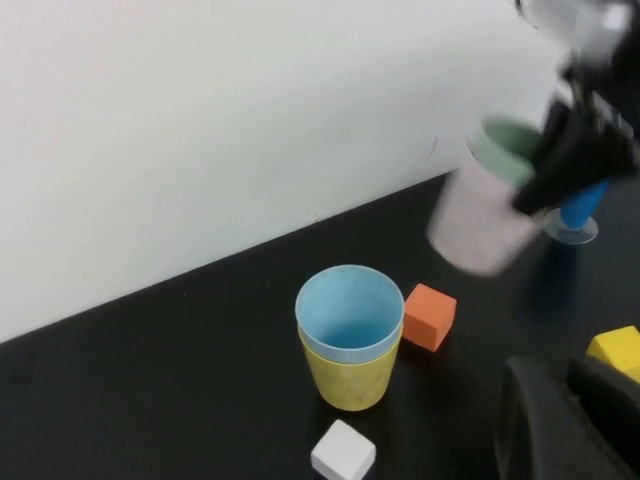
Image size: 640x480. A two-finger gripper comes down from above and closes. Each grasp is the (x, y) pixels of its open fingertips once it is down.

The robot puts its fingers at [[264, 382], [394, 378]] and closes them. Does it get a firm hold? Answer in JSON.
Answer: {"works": false, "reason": "slips"}

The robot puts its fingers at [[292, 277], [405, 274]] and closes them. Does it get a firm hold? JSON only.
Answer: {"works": false, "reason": "slips"}

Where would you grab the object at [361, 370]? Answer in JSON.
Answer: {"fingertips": [[289, 326], [412, 323]]}

